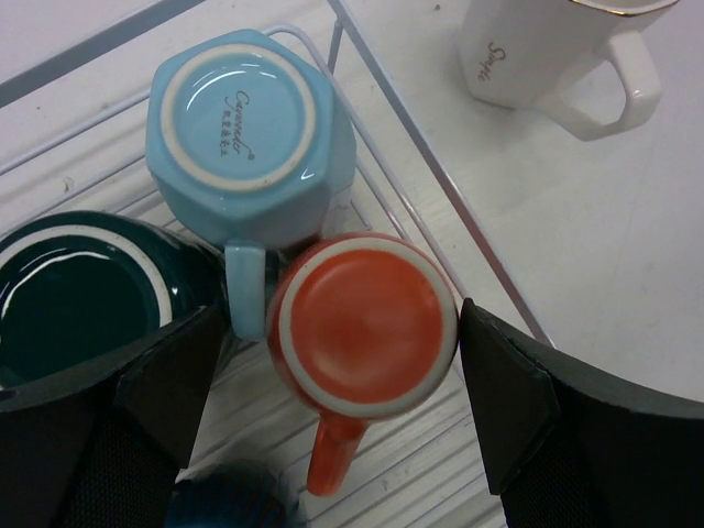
In the camera's view, which direction should the gripper travel to reach the white mug located at [524, 48], right or left?
right
Tapping the teal mug located at [91, 281] on its right edge sends it which way, away from the centre or toward the centre of the image?
away from the centre
If a level laser beam moves upward across the image from its bottom, which of the teal mug located at [91, 281] or the white mug located at [524, 48] does it cross first?
the teal mug
Which direction, right or left, is a sideways-moving arm going if it passes over the white mug located at [524, 48] before the teal mug located at [91, 281]?
left
